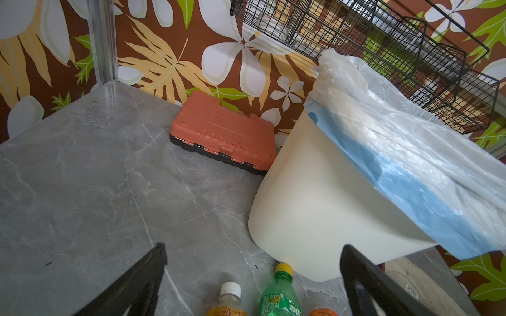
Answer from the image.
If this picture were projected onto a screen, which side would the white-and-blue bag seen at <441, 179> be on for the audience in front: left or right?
right
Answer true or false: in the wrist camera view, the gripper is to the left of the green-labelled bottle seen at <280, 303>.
true
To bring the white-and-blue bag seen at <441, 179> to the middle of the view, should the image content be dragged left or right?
left
